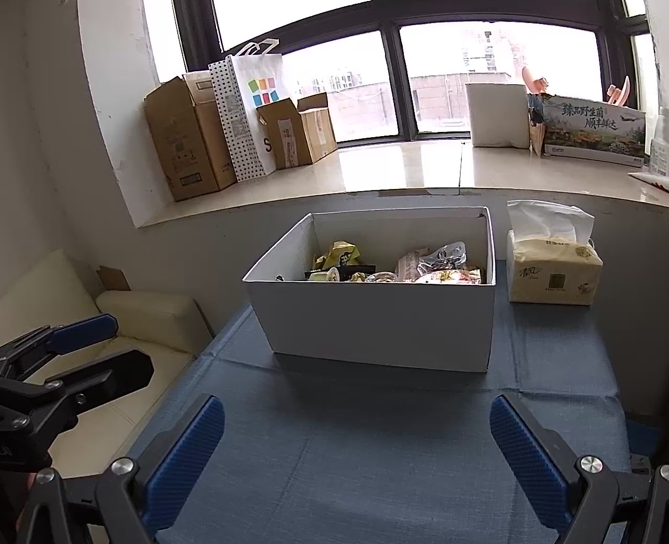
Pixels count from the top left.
In the real scene, the snack packets at (409, 269) and the tissue pack at (554, 270) are separated by 20 cm, point to point.
From the camera's viewpoint, the farther of the tissue pack at (554, 270) and the spot at (419, 295) is the tissue pack at (554, 270).
Measured in 3D, the distance from the spot at (419, 295) to the spot at (150, 454) is 27 cm.
Between the snack packets at (409, 269) and the spot at (94, 255), the greater distance from the camera belongs to the spot at (94, 255).
Comparing how far the spot at (522, 529) and the spot at (593, 286) are from the camera, the farther is the spot at (593, 286).
The straight-line distance between the spot at (522, 529) and the spot at (270, 339) is 37 cm.
The distance from the camera to the spot at (484, 263) exceeds that to the spot at (150, 454) by 38 cm.
In the real scene, the spot at (593, 286) and the spot at (484, 263) are separated by 17 cm, point to point.
